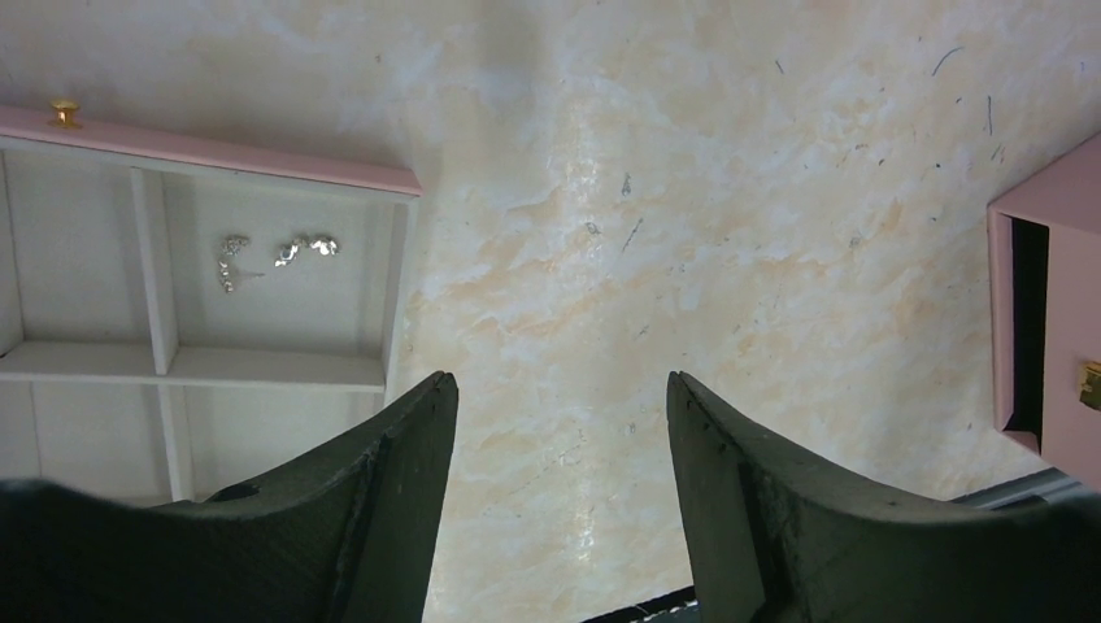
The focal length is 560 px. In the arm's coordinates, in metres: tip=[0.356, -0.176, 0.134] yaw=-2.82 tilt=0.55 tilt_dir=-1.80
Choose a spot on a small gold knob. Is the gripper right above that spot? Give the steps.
Small gold knob: at (66, 107)
Going straight down, the gripper lands at: (478, 254)
Offset right in the picture ≈ -0.130 m
Offset up in the picture ≈ 0.066 m
Picture right, in the arm's axes = (cos(yaw), sin(yaw)) = (cos(-2.82), sin(-2.82)) = (-0.949, -0.316)
Picture up, in the arm's axes = (-sin(yaw), cos(yaw)) = (0.316, -0.949)
Move = offset right * picture right + offset up * picture up = -0.130 * (-0.949, -0.316) + 0.066 * (0.316, -0.949) = (0.144, -0.022) m
Target = tip + move = (0.356, -0.176) + (0.144, -0.022) = (0.500, -0.198) m
Length of the move = sqrt(0.144^2 + (-0.022)^2) = 0.146 m
Lined up (within 0.02 m)? 0.146 >= 0.02, so no
